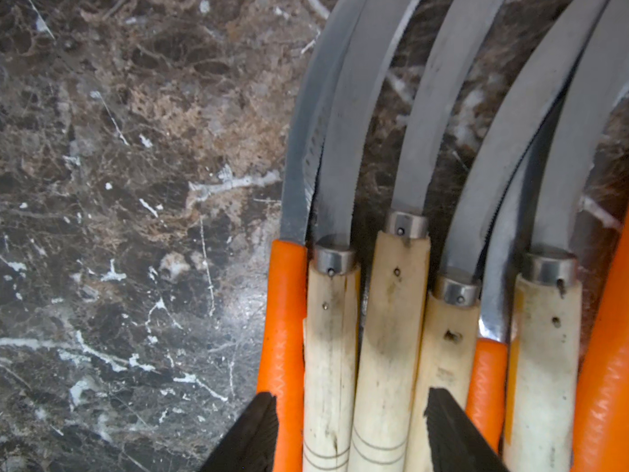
**Which way is the orange sickle handle at pixel (486, 394) from the fingertips, left or right, and how far, in inches? Roughly is fine.**
2 in to the right

**Which way, up or down in its own camera frame, should the end effector shift to point directly at the wooden handle at pixel (400, 268)?**
up

**Does the end effector need a leftward or rightward shift to align with the outermost orange handle at pixel (618, 367)?**
right

